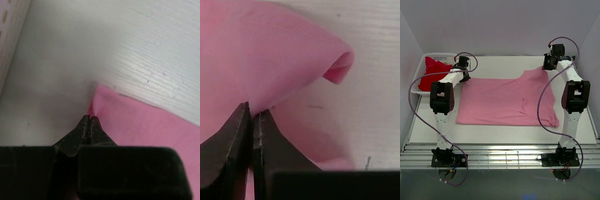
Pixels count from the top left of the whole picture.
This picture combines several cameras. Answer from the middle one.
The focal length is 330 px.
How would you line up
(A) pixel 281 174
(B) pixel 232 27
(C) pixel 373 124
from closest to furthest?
1. (A) pixel 281 174
2. (B) pixel 232 27
3. (C) pixel 373 124

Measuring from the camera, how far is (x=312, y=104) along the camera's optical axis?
0.237m

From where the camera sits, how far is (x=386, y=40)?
222 mm

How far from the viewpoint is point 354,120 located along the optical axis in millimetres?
237

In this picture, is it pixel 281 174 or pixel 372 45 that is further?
pixel 372 45

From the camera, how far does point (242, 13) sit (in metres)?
0.210

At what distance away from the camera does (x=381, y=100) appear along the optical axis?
0.761ft

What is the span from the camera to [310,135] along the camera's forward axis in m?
0.242

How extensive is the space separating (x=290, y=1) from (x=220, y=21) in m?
0.050

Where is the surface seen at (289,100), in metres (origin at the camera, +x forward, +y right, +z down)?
(0.238, -0.008, 0.000)

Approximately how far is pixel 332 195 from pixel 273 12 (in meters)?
0.186

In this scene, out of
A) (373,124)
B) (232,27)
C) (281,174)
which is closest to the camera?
(281,174)

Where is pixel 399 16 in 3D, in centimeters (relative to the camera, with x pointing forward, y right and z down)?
(21.8, 6.4, -5.5)

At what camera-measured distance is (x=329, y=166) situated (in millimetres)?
241

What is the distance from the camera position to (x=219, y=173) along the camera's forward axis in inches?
2.88

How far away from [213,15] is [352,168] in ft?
0.476

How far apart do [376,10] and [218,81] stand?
11.6cm

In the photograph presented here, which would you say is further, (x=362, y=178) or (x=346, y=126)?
(x=346, y=126)

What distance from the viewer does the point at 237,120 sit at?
0.392 ft

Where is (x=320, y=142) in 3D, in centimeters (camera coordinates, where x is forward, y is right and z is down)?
(24.2, 1.4, 3.0)

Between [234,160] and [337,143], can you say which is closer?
[234,160]

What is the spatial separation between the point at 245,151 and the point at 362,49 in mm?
153

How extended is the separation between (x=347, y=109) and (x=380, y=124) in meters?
0.025
